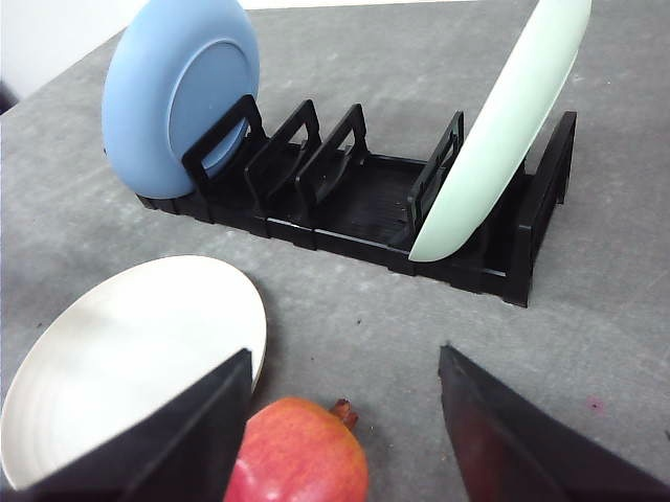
Camera-wise, the spot at pixel x=395, y=187 or the spot at pixel x=464, y=23, which is closer?
spot at pixel x=395, y=187

Say which is more distant from the camera: the spot at pixel x=348, y=191 or the spot at pixel x=543, y=69.
spot at pixel x=348, y=191

the depth at the spot at pixel x=594, y=457? (Unit: m) Just the number.
0.074

Estimate how far from the lens the spot at pixel x=29, y=438 is. (Unit: m) Just the number.
0.343

If I'm looking through this camera, how far away is the spot at pixel x=211, y=103? (Unit: m) Just the number.
0.428

How far is the spot at pixel x=594, y=457 located from the spot at pixel x=29, y=438? (Unit: m) Just the number.
0.392

Length of the straight line joining the spot at pixel x=464, y=23 and the spot at pixel x=348, y=191? (Unit: m) Just the number.
0.339

